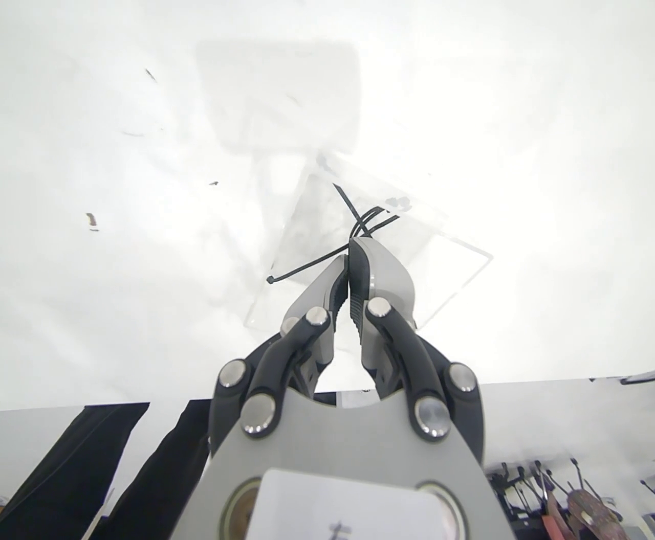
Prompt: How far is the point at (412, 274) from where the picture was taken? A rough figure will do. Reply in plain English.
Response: From the viewpoint of this photo, the point at (412, 274) is 0.16 m away.

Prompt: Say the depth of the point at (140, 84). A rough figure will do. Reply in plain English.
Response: From the viewpoint of this photo, the point at (140, 84) is 0.10 m away.

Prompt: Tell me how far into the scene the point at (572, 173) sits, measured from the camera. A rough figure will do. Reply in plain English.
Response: Relative to the camera, the point at (572, 173) sits at a depth of 0.13 m.

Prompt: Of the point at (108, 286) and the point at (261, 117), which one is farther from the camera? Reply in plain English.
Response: As for the point at (261, 117) and the point at (108, 286), the farther away is the point at (108, 286).

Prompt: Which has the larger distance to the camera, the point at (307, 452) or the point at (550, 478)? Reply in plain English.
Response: Comparing the point at (550, 478) and the point at (307, 452), the more distant object is the point at (550, 478).

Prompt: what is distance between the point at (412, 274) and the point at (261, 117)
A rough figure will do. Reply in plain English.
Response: The actual distance between the point at (412, 274) and the point at (261, 117) is close to 0.13 m.

